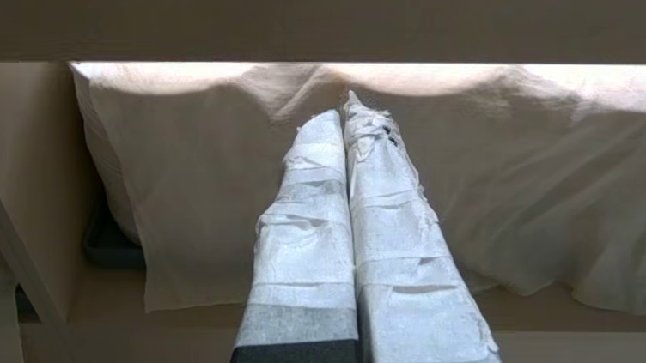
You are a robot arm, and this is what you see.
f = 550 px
Please tell me the depth of the spot at 580,147 as seen from the camera. Tell me briefly.
=> Relative to the camera, the spot at 580,147 sits at a depth of 59.7 centimeters.
What's the range from the camera to the spot at 301,33? Tell me briefly.
=> The distance between the lens and the spot at 301,33 is 37.8 centimeters.
So how far away from us is the spot at 106,106 in this picture? Tell me briefly.
=> The distance between the lens and the spot at 106,106 is 54.8 centimeters.
Straight-line distance, the spot at 301,33 to the spot at 106,106? Tell me briefly.
=> The distance from the spot at 301,33 to the spot at 106,106 is 26.9 centimeters.
Say the depth of the spot at 624,335. Tell me briefly.
=> The distance between the lens and the spot at 624,335 is 69.3 centimeters.
